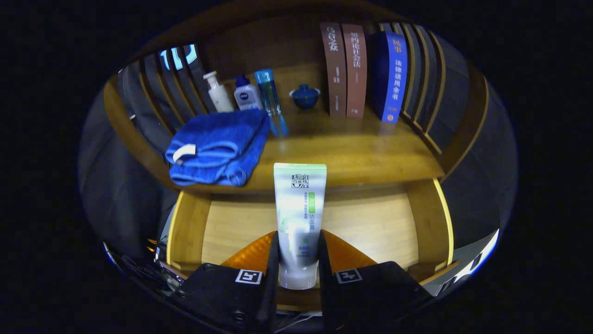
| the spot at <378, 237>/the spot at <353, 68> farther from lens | the spot at <378, 237> |
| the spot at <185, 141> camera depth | 211 mm |
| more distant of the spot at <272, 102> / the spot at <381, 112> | the spot at <272, 102> |
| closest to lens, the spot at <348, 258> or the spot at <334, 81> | the spot at <348, 258> |
